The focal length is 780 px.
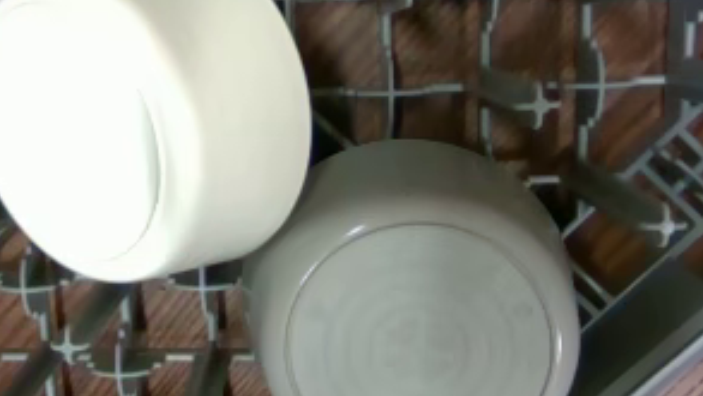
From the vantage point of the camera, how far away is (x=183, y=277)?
32.7 cm

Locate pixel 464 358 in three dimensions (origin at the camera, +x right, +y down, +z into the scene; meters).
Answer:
(0.034, 0.050, 0.252)

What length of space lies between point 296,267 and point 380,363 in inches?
1.58

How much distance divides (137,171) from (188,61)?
0.035 metres

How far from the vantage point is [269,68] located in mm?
227

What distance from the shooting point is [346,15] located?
0.315 meters

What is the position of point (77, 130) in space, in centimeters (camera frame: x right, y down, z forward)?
(-8.0, -2.0, 21.8)

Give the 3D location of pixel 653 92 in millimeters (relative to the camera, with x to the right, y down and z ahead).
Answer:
(114, -41, 323)

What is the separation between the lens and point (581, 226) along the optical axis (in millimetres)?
333

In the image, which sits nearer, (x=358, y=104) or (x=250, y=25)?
(x=250, y=25)

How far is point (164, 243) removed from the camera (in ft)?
0.745

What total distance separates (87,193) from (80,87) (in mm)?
33

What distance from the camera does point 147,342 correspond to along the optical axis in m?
0.341

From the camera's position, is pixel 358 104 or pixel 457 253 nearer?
pixel 457 253

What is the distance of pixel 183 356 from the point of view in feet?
1.116

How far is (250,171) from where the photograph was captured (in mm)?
229

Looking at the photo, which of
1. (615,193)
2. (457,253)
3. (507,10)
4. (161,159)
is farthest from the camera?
(507,10)

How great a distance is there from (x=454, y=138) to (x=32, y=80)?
0.171 metres

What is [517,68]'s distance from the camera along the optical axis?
0.323m

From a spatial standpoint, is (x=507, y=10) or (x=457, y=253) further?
(x=507, y=10)

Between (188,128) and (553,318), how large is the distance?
0.126 metres

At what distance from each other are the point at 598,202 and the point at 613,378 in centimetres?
6.5

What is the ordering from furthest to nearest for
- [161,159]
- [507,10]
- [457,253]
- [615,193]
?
[507,10] > [615,193] > [457,253] > [161,159]
